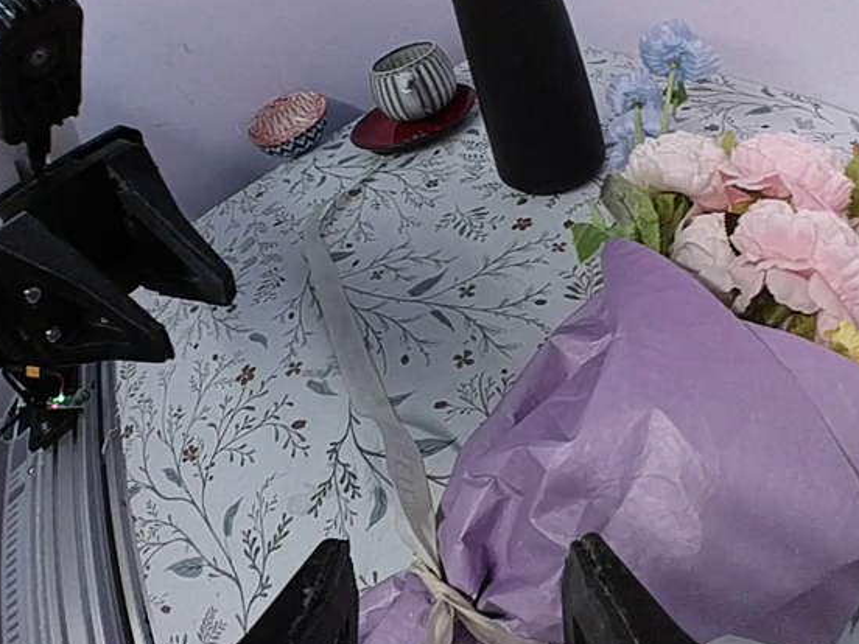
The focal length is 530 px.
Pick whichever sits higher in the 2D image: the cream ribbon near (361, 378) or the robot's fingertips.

the cream ribbon near (361, 378)

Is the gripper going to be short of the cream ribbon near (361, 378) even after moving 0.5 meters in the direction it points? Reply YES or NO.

NO

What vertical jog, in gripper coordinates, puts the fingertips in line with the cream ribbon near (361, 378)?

0.117 meters down

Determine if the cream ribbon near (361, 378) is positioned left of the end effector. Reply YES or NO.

YES

